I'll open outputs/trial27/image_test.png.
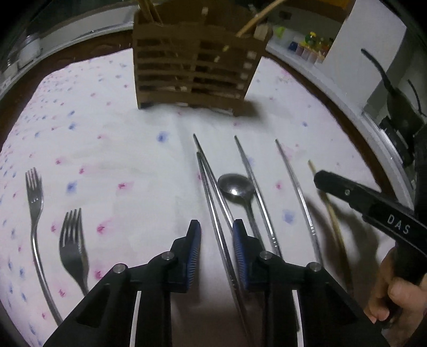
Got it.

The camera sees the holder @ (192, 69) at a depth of fourteen centimetres.
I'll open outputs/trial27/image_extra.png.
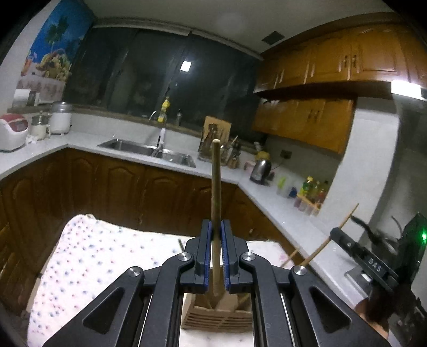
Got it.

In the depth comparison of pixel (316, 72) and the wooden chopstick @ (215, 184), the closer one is the wooden chopstick @ (215, 184).
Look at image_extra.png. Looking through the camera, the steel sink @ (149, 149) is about one hundred forty-five centimetres away.
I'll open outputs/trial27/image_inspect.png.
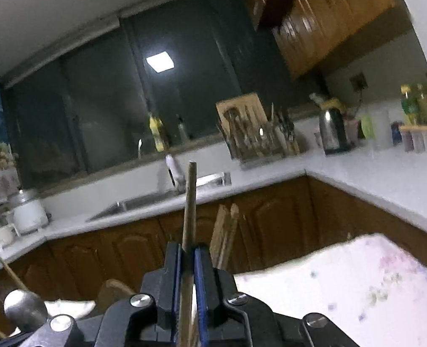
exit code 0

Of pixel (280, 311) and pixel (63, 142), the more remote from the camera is pixel (63, 142).
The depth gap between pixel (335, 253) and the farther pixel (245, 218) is seventy-six centimetres.
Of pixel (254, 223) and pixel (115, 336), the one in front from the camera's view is pixel (115, 336).
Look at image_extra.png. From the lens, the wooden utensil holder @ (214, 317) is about twenty centimetres away.
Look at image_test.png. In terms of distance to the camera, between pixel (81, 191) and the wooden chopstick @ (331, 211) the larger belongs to the wooden chopstick @ (331, 211).
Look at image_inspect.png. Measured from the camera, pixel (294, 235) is one hundred nineteen centimetres away.
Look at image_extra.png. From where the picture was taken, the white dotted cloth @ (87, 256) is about twenty-nine centimetres away.
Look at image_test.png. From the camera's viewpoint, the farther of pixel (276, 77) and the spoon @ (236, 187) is pixel (276, 77).
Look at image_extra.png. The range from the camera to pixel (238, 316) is twenty centimetres.
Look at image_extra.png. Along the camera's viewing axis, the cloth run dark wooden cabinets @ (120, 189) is one hundred eleven centimetres out.
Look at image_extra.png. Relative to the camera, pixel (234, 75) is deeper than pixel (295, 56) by sixty-seven centimetres.
